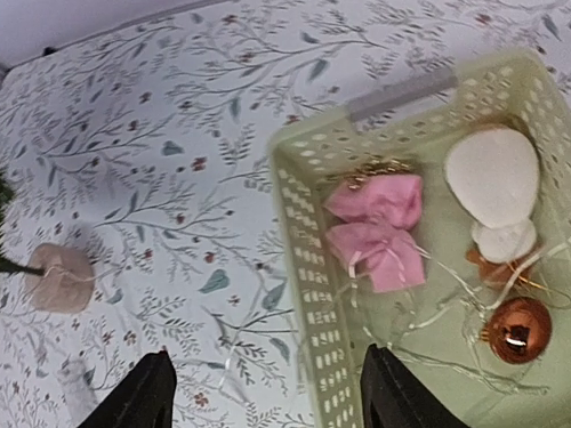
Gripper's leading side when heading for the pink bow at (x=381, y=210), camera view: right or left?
Right.

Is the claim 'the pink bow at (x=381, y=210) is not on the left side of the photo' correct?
Yes.

